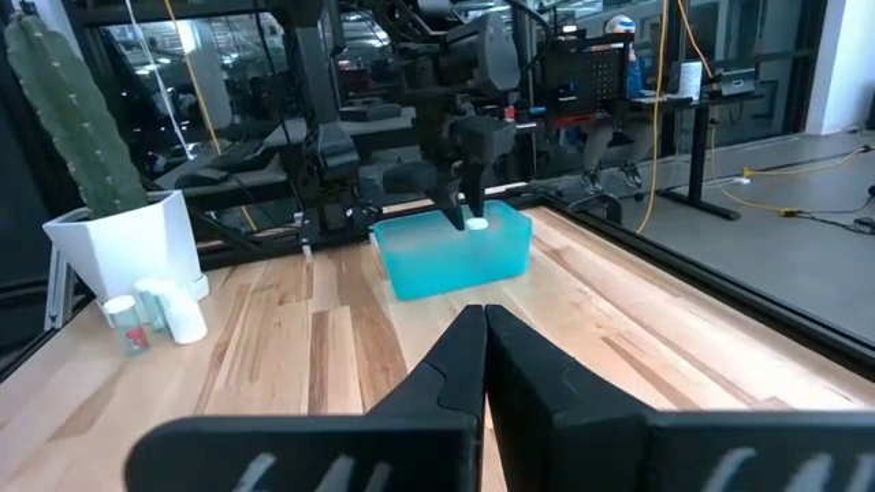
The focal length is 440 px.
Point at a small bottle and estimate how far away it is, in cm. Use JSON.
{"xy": [119, 308], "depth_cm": 44.4}
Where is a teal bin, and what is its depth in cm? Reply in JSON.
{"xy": [442, 260], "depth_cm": 50.8}
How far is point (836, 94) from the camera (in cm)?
418.2
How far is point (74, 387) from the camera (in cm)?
41.5
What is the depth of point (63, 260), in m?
0.561
